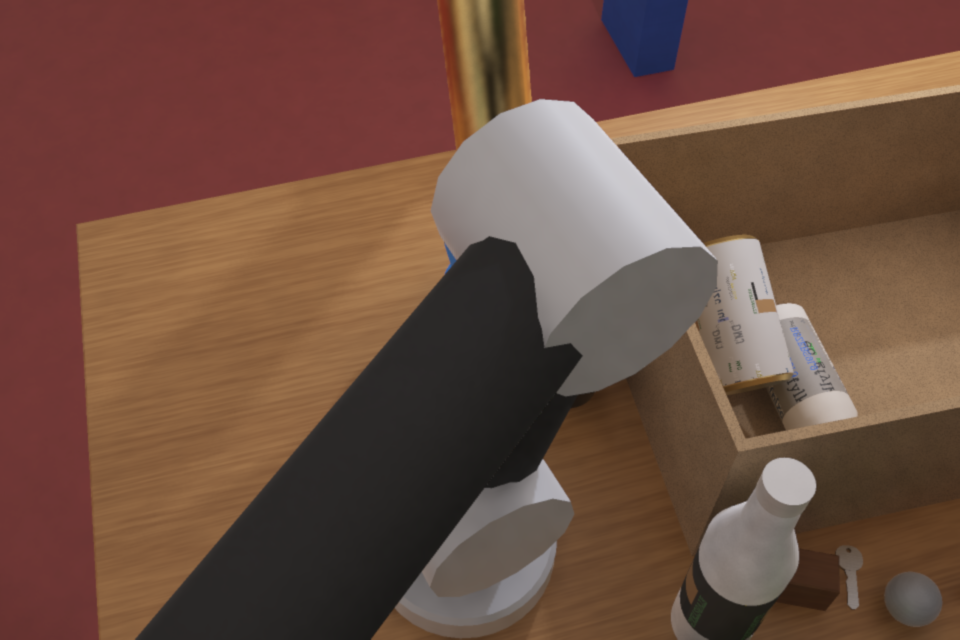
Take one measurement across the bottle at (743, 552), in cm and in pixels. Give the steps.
True size ≈ 5.8 cm
Endpoints: (705, 535), (792, 575)
Apparent size = sqrt((792 - 705)^2 + (575 - 535)^2) = 96 px
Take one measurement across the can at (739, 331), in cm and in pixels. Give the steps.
True size ≈ 12.4 cm
Endpoints: (716, 239), (755, 389)
Apparent size = sqrt((755 - 716)^2 + (389 - 239)^2) = 155 px
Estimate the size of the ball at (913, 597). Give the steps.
True size ≈ 3.8 cm
Endpoints: (894, 617), (931, 580)
Apparent size = sqrt((931 - 894)^2 + (617 - 580)^2) = 52 px
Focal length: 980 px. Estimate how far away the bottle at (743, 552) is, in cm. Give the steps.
Distance = focal length * true size / apparent size = 980 * 5.8 / 96 = 59.2 cm
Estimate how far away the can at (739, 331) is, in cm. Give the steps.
Distance = focal length * true size / apparent size = 980 * 12.4 / 155 = 78.4 cm
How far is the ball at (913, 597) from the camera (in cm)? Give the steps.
Distance = focal length * true size / apparent size = 980 * 3.8 / 52 = 71.6 cm
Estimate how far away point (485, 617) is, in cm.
71.1
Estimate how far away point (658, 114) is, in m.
1.081
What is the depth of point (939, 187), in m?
0.955
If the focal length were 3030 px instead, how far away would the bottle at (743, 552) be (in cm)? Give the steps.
Distance = focal length * true size / apparent size = 3030 * 5.8 / 96 = 183.1 cm
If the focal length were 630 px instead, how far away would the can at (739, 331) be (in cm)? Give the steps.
Distance = focal length * true size / apparent size = 630 * 12.4 / 155 = 50.4 cm
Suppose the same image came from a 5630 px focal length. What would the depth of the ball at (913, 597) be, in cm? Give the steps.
Distance = focal length * true size / apparent size = 5630 * 3.8 / 52 = 411.4 cm
